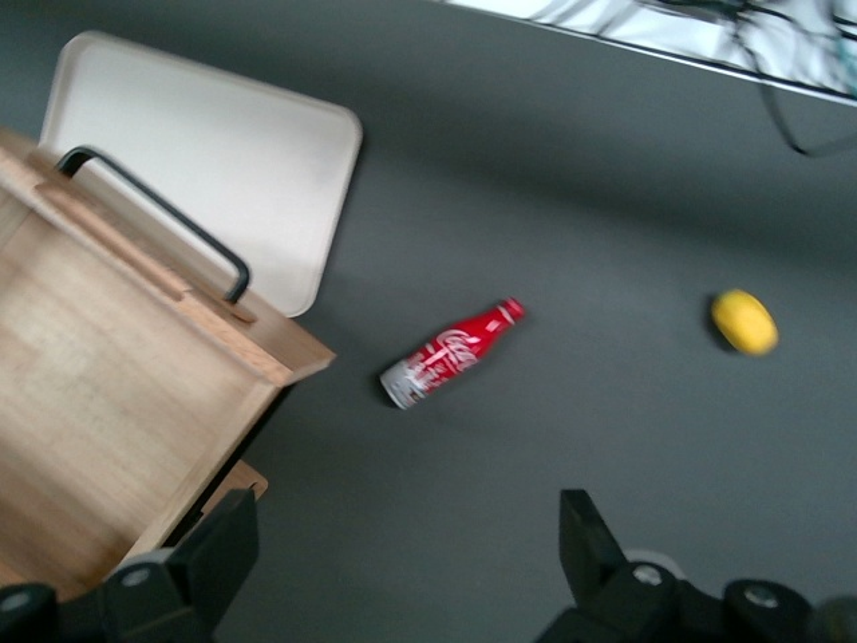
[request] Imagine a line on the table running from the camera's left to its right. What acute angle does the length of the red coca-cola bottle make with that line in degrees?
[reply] about 33 degrees
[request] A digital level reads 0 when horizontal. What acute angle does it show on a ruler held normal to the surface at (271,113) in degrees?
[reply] about 90 degrees
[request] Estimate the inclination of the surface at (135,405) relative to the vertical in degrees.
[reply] about 85 degrees
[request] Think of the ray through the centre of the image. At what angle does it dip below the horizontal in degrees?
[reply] about 87 degrees
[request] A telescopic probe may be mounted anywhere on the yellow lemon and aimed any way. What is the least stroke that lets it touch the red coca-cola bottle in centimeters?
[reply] about 23cm
